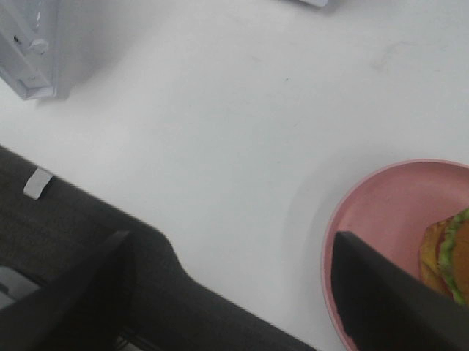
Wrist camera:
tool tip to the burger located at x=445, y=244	22.9 cm
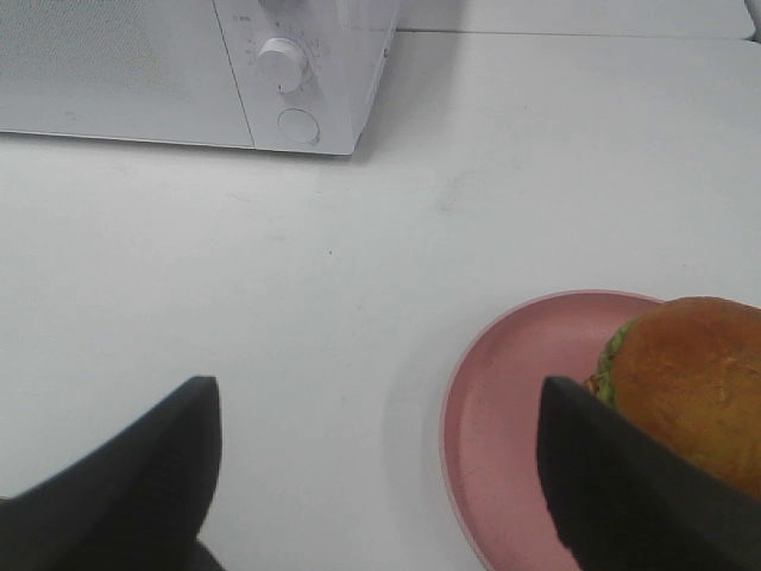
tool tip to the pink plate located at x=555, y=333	28.8 cm
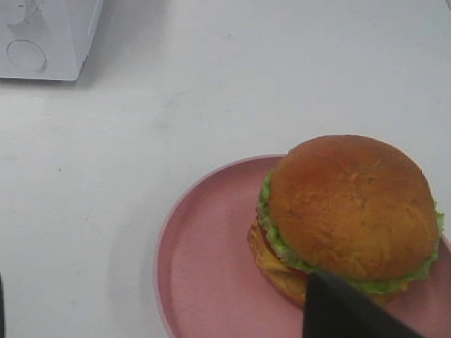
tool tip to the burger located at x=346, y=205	22.9 cm
